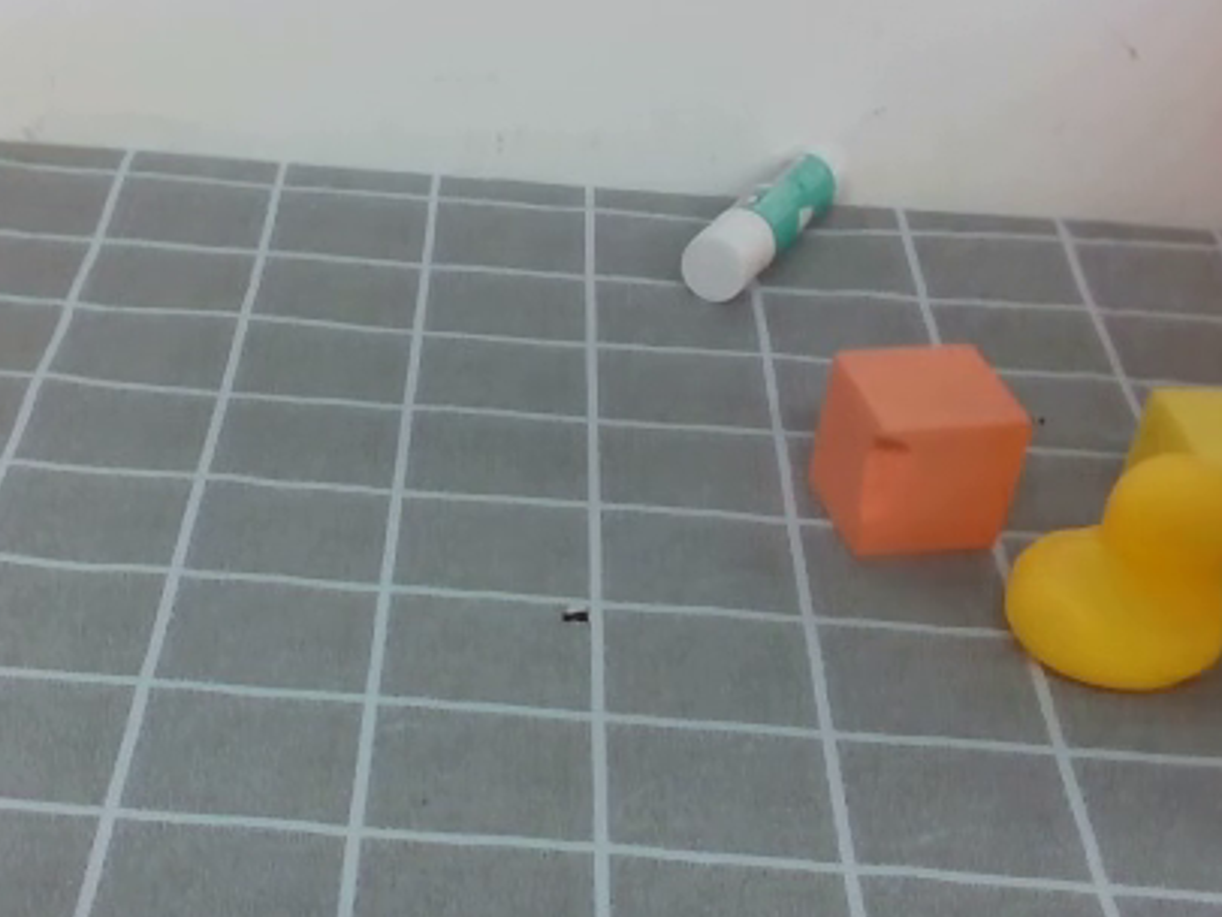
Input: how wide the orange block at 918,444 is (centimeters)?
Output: About 5.1 cm.
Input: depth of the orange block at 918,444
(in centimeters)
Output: About 42.4 cm.
